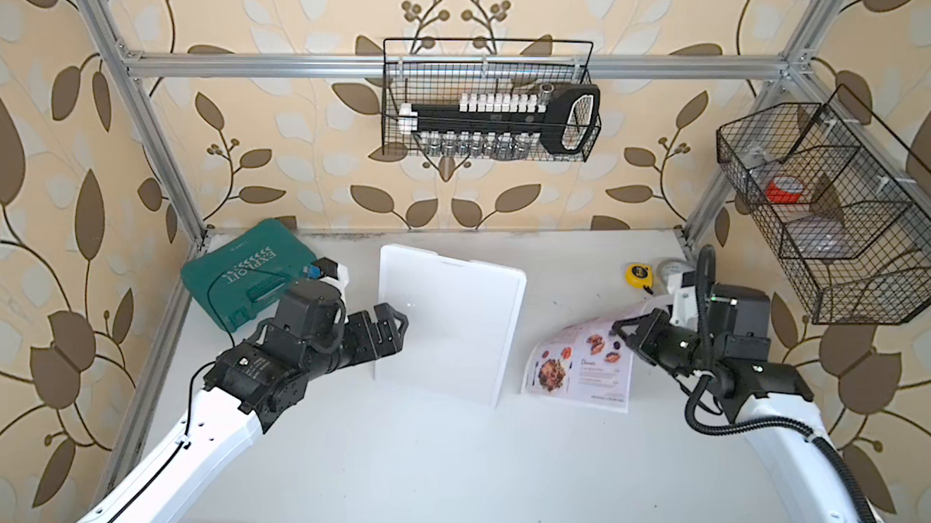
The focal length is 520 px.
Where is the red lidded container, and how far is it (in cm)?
(782, 190), 82.4 cm
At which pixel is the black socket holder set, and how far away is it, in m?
(561, 119), 0.856 m
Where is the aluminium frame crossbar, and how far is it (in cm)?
(128, 65), 93.0 cm
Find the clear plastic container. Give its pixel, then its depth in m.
(813, 239), 0.739 m
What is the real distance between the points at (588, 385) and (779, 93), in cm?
65.3
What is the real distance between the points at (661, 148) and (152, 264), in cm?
109.7
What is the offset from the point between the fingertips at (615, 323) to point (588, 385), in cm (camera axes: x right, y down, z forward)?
-4.0, 10.0, 0.6
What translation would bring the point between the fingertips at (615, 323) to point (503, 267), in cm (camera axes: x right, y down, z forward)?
-18.4, -8.6, -4.6
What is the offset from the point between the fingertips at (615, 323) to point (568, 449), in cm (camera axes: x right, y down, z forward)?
-6.1, 21.4, 4.7
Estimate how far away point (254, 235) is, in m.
1.178
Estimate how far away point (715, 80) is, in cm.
97.3
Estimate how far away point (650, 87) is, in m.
0.982
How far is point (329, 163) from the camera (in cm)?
111.8
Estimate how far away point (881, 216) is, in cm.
72.3
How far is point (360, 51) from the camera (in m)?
0.926
